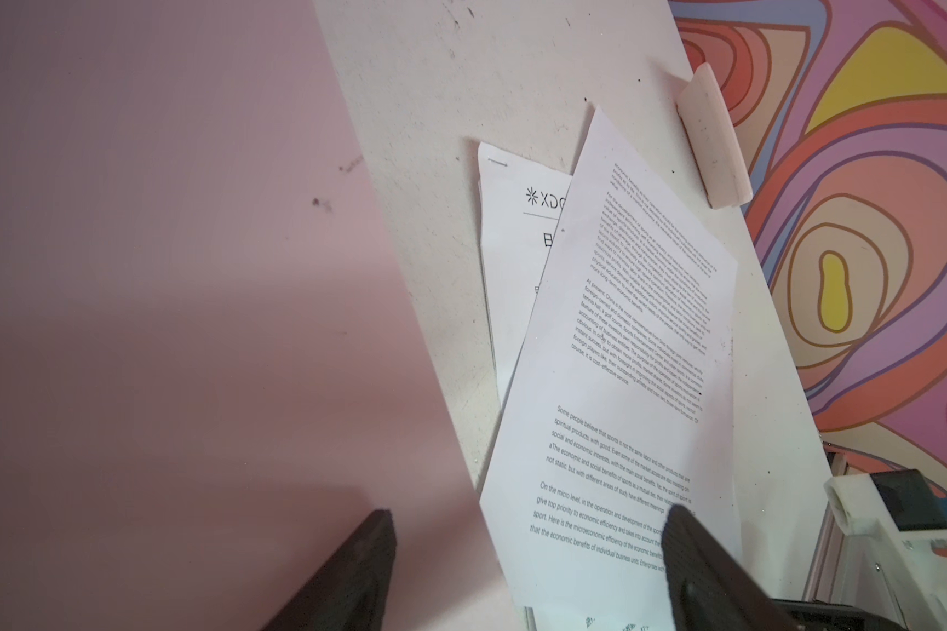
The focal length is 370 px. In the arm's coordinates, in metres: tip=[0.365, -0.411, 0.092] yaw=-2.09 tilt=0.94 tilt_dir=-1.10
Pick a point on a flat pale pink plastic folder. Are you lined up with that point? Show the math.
Flat pale pink plastic folder: pixel (165, 286)
Spot straight below the gripper: (406, 495)
Gap right in the image ≈ -0.079 m
Gap up in the image ≈ 0.054 m
Image right, in the arm's axes = (cos(yaw), sin(yaw)) = (cos(-2.09), sin(-2.09)) = (-0.496, -0.868)
Image up, in the arm's axes = (-sin(yaw), cos(yaw)) = (0.868, -0.496)
Move = gap right × image right + gap up × image up = -0.079 × (-0.496, -0.868) + 0.054 × (0.868, -0.496) = (0.086, 0.042) m
Target = tip + move = (0.365, -0.411) + (0.086, 0.042) = (0.451, -0.369) m
Distance to move = √(0.086² + 0.042²) = 0.096 m
Lined up (within 0.02 m)? 0.096 ≥ 0.02, so no
